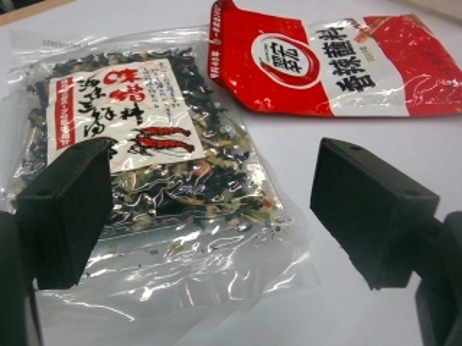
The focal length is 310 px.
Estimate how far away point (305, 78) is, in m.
0.274
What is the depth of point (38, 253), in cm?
7.8
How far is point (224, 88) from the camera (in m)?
0.245
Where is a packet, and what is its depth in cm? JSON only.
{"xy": [365, 67], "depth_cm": 27.0}
